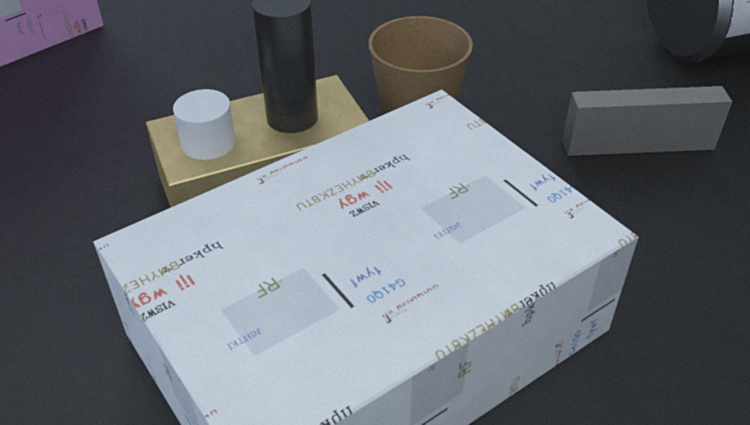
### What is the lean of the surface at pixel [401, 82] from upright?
approx. 9°

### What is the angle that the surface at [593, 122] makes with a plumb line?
approx. 0°

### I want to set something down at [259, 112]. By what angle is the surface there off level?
approx. 0°

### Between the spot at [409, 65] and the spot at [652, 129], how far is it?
approx. 116 millimetres

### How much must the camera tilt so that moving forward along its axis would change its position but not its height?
approx. 44°

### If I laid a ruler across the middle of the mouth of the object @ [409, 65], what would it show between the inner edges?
approx. 43 millimetres

